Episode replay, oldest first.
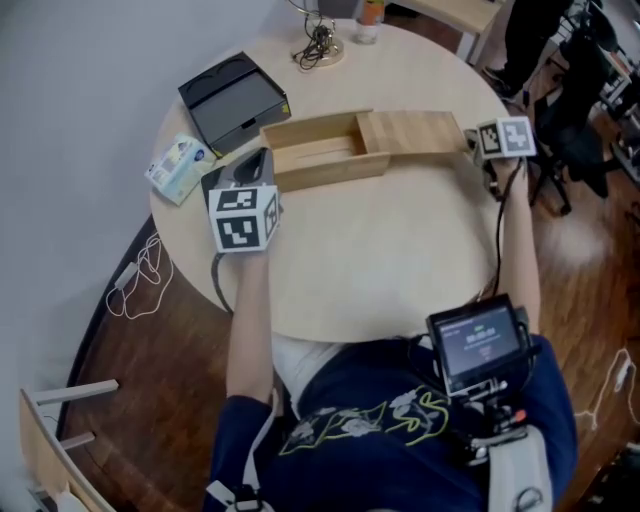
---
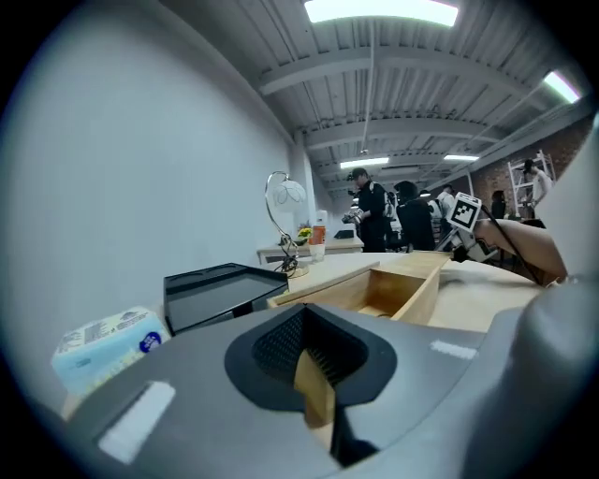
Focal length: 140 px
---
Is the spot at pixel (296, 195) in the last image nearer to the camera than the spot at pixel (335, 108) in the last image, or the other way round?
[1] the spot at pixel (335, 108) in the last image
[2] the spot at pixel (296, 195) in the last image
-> [2] the spot at pixel (296, 195) in the last image
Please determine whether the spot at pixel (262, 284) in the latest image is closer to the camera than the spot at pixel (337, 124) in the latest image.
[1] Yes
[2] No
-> [1] Yes
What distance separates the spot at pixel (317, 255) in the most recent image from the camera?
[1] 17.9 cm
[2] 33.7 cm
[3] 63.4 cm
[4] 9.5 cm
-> [3] 63.4 cm
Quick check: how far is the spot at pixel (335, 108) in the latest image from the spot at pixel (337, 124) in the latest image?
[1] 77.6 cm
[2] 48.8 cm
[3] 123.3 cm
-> [2] 48.8 cm
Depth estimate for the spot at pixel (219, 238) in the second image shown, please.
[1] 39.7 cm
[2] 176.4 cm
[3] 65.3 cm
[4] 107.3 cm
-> [4] 107.3 cm
